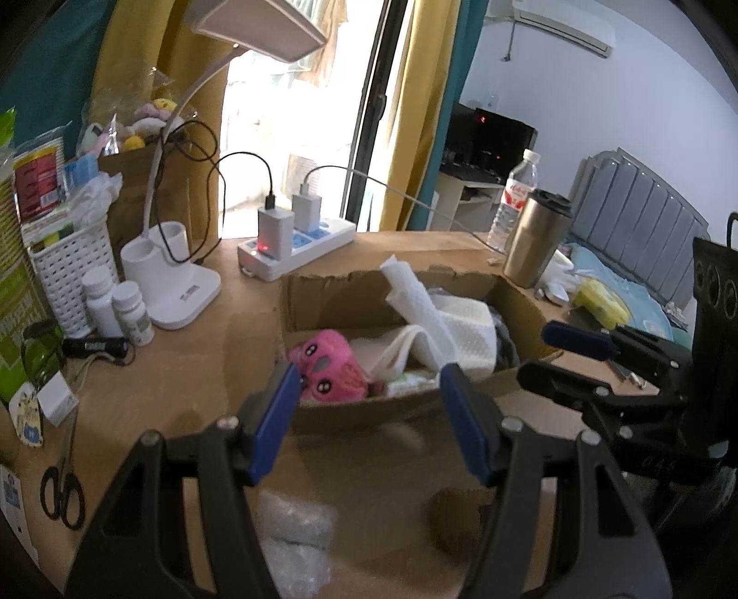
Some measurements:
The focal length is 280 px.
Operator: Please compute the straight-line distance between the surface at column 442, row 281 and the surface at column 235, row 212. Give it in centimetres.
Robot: Approximately 200 centimetres.
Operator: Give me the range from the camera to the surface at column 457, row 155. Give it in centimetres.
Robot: About 159 centimetres from the camera.
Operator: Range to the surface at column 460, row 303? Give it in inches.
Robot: Looks like 10 inches.
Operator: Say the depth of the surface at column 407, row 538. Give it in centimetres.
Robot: Depth: 14 centimetres.
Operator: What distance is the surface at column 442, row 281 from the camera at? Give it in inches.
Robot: I'd estimate 12 inches.
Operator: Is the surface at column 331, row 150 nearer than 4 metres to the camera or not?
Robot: Yes
